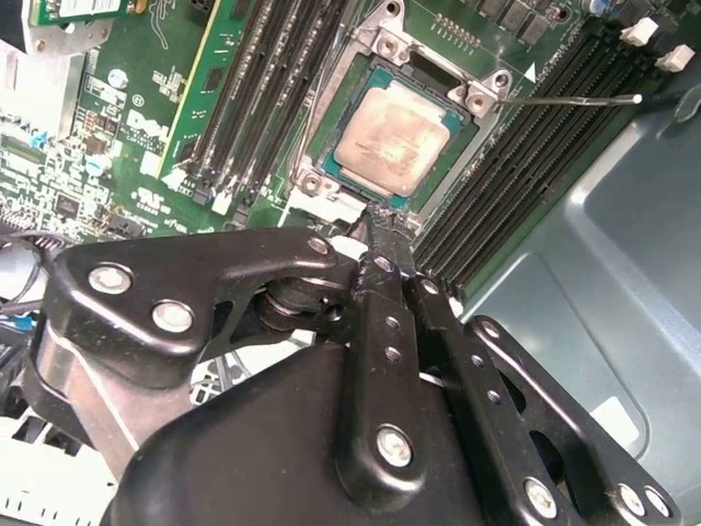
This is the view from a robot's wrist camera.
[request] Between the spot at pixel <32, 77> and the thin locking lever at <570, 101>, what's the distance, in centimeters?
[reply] They're about 21.4 cm apart.
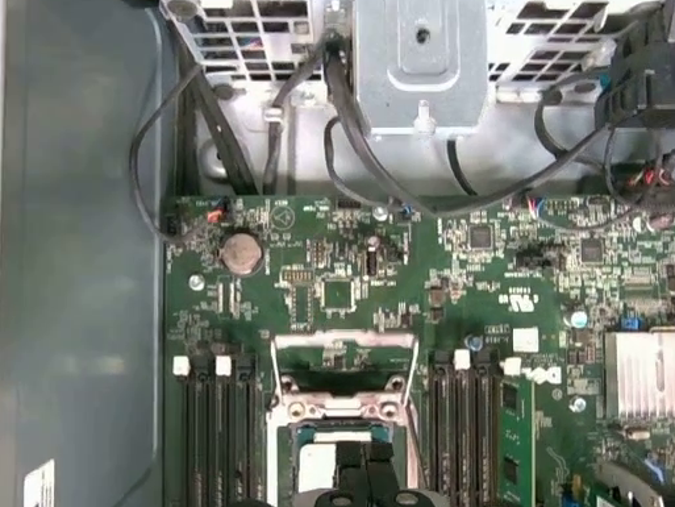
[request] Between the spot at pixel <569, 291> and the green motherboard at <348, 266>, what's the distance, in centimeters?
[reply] They're about 11.5 cm apart.
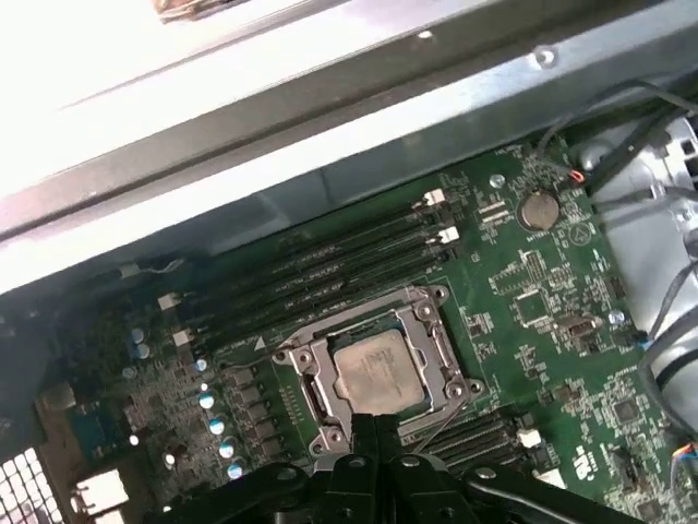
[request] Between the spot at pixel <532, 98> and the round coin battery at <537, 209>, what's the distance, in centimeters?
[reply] They're about 9.0 cm apart.
